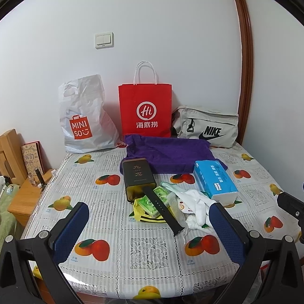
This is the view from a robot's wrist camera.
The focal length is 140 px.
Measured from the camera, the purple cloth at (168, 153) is 23.2 inches away.
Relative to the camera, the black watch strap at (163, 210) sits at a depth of 11.7 inches.
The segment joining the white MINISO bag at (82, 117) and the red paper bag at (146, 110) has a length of 10.6 inches.
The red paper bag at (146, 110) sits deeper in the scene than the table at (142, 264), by 15.2 inches.
